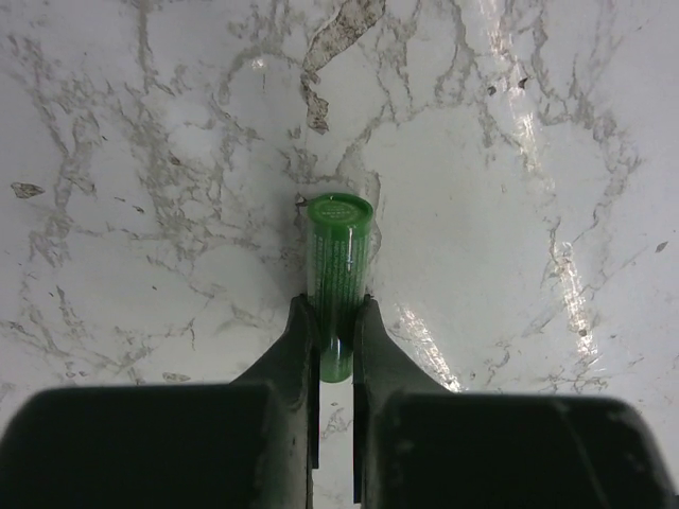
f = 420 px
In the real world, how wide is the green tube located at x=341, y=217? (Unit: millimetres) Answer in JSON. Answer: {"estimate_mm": 18}
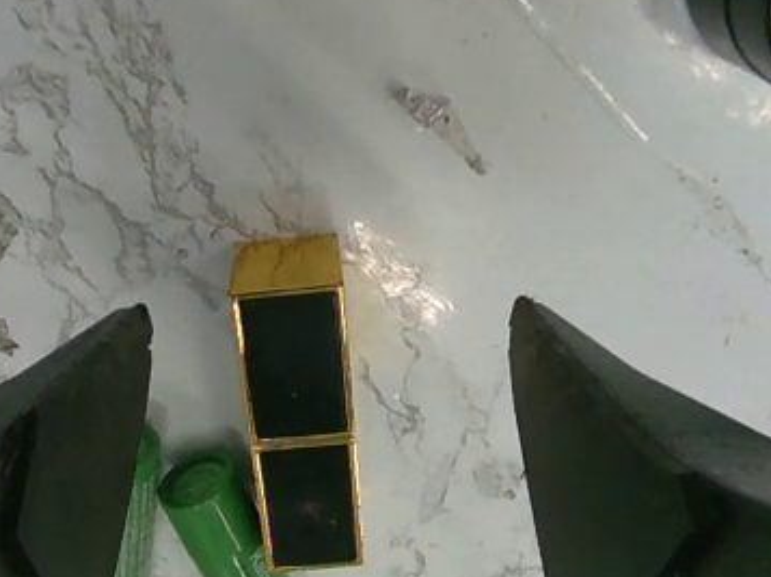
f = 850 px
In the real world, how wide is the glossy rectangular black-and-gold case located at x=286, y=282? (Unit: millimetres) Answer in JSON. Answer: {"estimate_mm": 21}
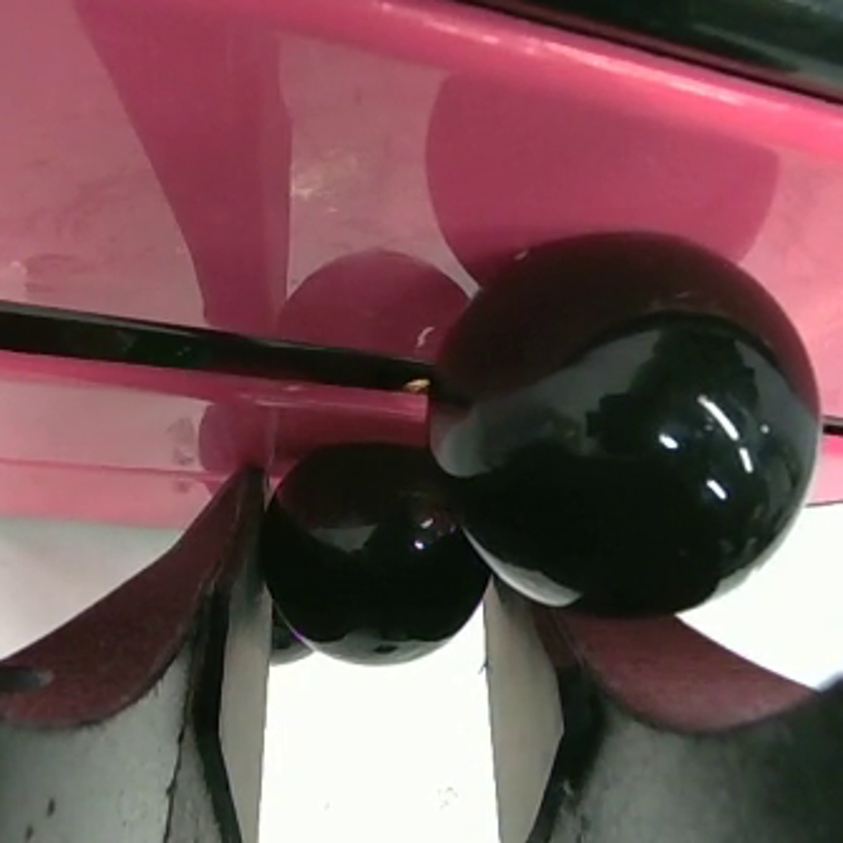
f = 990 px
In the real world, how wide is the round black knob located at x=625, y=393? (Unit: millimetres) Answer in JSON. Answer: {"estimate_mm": 30}
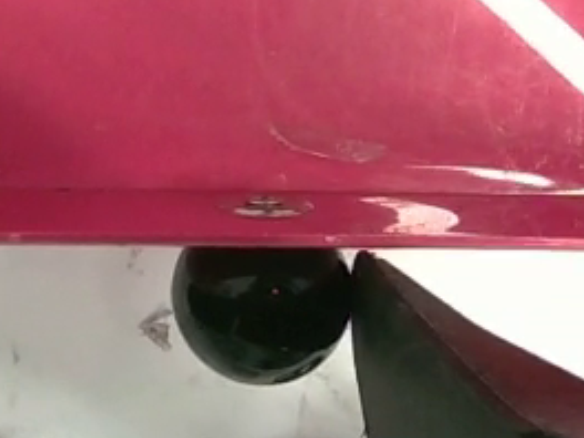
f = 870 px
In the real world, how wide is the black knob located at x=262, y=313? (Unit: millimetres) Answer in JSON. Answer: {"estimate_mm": 28}
